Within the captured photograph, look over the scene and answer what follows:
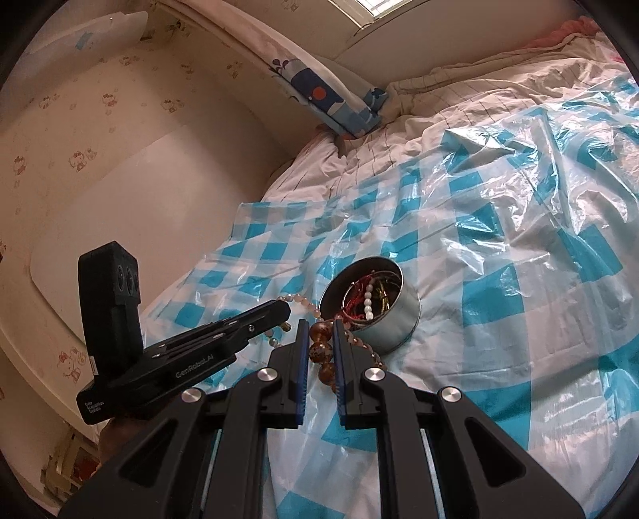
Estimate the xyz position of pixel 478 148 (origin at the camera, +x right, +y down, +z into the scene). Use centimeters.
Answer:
(28.4, -21.6, 33.7)

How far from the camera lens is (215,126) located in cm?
98.8

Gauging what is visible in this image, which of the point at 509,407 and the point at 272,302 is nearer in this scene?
the point at 509,407

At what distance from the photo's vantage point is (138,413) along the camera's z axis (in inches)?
3.81

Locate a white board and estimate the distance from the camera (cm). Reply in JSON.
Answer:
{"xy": [120, 208], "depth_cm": 65.5}

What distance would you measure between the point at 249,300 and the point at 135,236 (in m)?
0.584

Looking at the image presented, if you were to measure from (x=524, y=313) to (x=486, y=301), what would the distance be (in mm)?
39

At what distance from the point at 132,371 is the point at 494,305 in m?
0.263

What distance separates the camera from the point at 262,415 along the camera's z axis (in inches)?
2.41

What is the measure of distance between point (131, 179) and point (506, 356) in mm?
1107

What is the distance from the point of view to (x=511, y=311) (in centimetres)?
14.8

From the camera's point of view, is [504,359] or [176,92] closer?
[504,359]

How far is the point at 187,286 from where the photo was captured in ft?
1.708

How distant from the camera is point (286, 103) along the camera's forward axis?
3.446 feet

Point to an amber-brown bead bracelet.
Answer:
(322, 353)

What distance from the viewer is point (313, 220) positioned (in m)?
0.606

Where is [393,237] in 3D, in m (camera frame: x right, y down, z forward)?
(0.106, -0.044, 0.344)

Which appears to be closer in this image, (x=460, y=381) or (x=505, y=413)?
(x=505, y=413)

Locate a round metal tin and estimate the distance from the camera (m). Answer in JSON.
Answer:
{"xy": [395, 323], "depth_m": 0.210}

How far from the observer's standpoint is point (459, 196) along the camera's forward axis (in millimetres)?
302
